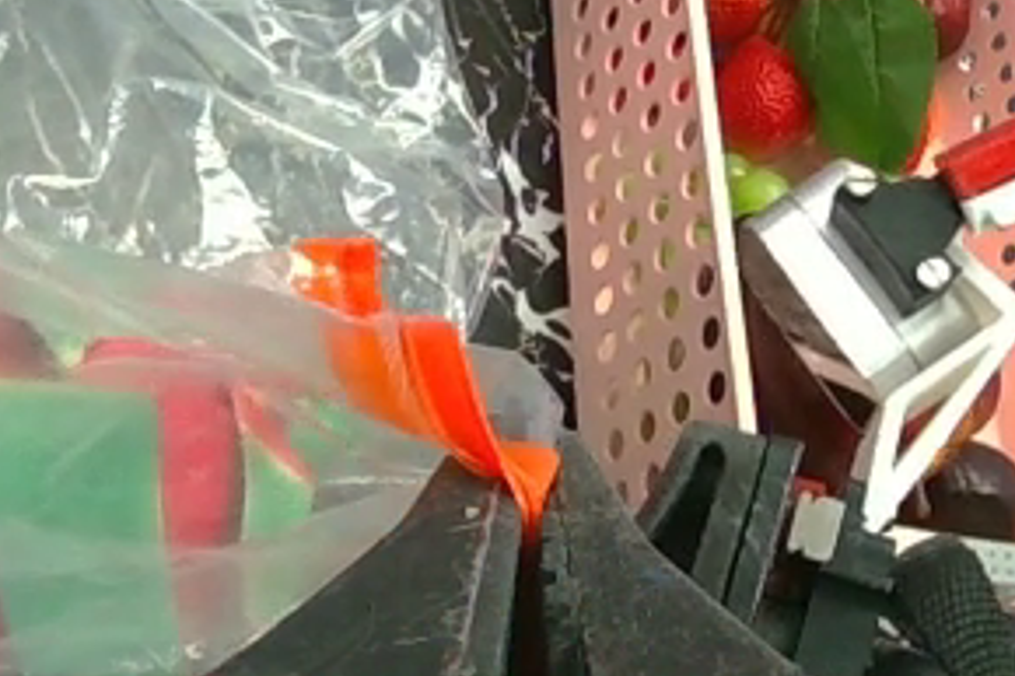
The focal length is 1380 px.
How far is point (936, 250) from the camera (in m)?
0.314
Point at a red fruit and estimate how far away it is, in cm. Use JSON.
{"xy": [761, 89], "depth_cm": 43.2}
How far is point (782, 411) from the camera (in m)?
0.333
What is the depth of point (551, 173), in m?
0.438
